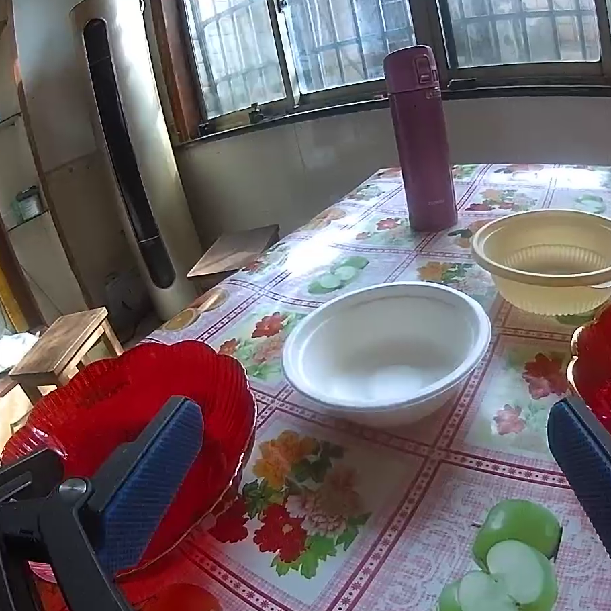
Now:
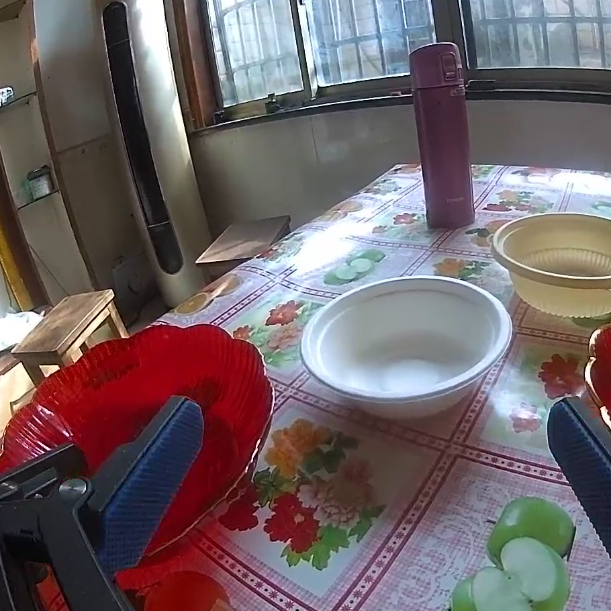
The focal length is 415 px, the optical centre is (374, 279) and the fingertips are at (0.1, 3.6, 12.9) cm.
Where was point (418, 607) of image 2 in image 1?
out of view
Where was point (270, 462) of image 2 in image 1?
[258, 474]
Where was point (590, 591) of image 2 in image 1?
[578, 592]
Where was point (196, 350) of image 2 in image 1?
[182, 367]
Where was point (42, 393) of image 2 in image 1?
[37, 414]
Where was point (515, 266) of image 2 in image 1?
[494, 267]
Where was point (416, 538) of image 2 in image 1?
[402, 544]
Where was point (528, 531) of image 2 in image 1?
[513, 534]
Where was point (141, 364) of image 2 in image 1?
[130, 382]
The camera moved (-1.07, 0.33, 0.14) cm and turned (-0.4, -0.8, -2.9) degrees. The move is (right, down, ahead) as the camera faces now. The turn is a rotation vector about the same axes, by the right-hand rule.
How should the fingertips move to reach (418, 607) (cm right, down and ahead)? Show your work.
Same point in image 1: out of view, so can't triangulate
Depth ≈ 13.4 cm
Right of the camera ≈ 1.9 cm
Down from the camera ≈ 13.9 cm
Offset = (right, down, depth) - fingertips = (1.9, 13.9, 13.4) - (0.1, 3.6, 12.9) = (1.8, 10.3, 0.5) cm
Between the fingers? no
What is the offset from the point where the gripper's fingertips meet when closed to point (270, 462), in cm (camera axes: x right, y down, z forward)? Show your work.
Same point in image 1: (258, 474)
Lens distortion: too large to triangulate
Depth ≈ 22.3 cm
Right of the camera ≈ -6.1 cm
Down from the camera ≈ 10.8 cm
Offset = (right, down, depth) - fingertips = (-6.1, 10.8, 22.3) - (0.1, 3.6, 12.9) = (-6.2, 7.2, 9.4) cm
Between the fingers? no
